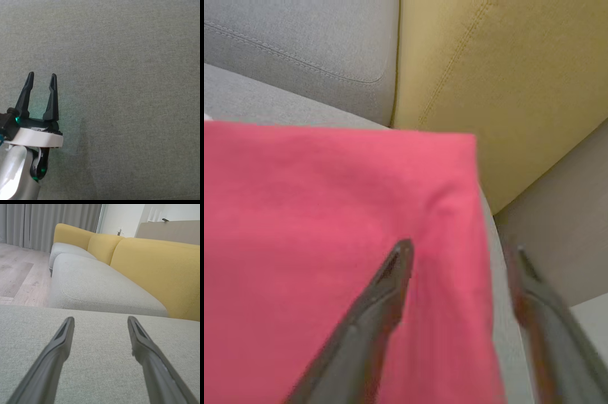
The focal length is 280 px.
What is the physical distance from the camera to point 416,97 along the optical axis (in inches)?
17.59

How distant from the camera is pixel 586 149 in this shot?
0.482 m

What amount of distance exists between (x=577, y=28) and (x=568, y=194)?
0.955 feet

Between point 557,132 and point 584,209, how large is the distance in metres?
0.158

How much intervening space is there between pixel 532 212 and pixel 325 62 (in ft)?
1.568

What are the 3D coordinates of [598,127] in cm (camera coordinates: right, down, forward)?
(35.0, -14.0, 46.4)

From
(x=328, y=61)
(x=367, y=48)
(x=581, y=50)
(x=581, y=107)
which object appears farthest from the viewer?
(x=367, y=48)

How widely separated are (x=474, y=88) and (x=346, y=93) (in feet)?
0.644

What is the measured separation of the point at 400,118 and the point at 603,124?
0.364m

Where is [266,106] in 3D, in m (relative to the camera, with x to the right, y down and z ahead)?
(-0.145, -0.100, 0.328)

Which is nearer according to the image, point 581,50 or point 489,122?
point 581,50

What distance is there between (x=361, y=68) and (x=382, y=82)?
0.039 meters

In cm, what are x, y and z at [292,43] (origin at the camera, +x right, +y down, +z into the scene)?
(-15.5, -22.2, 43.0)

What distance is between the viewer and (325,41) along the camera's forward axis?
0.462 metres

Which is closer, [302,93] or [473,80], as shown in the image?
[473,80]

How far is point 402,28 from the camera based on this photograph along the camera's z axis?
0.575m

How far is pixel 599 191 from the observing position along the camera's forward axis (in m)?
0.446

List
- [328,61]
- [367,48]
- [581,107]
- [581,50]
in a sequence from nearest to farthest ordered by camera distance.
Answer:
[581,50] < [581,107] < [328,61] < [367,48]

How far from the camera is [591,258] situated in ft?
1.457

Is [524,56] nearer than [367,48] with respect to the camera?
Yes

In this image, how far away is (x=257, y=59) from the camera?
41.0 cm

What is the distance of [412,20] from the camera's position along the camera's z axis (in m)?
0.518

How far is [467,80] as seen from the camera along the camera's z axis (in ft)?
1.257
